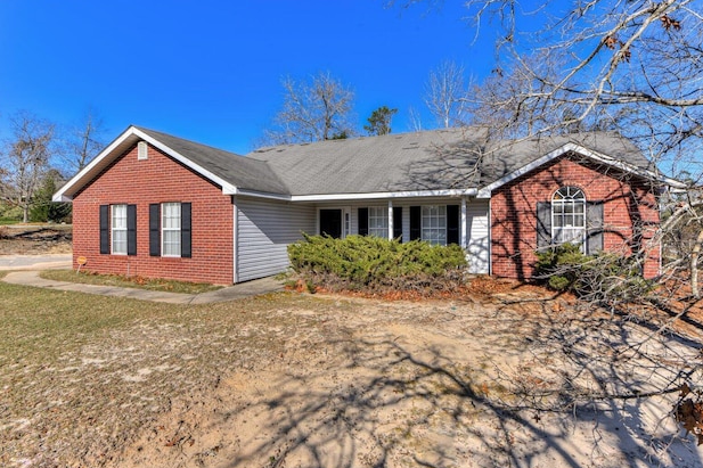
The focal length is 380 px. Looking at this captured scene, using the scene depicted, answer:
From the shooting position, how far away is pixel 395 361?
4.80 meters

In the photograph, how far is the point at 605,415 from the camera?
11.8 feet

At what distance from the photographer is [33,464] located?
2.83 metres

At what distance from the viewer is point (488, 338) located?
5.71 meters

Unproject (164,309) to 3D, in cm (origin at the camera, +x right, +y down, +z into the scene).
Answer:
(-385, 155, 780)

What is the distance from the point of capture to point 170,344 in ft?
18.1

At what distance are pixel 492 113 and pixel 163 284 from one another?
9.69 meters

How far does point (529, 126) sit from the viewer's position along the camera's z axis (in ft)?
17.1

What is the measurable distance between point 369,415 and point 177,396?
198cm

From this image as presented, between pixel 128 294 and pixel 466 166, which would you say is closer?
pixel 128 294

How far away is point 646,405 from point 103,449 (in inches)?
197

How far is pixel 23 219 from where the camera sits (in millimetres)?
33886

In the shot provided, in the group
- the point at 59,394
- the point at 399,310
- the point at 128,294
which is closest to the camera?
the point at 59,394

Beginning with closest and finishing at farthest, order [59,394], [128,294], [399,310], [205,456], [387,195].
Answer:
[205,456] → [59,394] → [399,310] → [128,294] → [387,195]

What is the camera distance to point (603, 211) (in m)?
10.1

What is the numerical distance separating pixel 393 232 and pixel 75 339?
9297 mm

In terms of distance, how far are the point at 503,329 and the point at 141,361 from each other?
17.6 ft

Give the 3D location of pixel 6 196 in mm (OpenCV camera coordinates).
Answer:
(-26455, -2885, 29168)

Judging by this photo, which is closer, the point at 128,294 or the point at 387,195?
the point at 128,294

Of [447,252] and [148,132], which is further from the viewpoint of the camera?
[148,132]

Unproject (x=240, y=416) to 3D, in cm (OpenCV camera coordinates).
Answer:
(-102, 169, 350)

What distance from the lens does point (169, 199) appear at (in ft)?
37.5

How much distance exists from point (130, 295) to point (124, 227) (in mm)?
3938
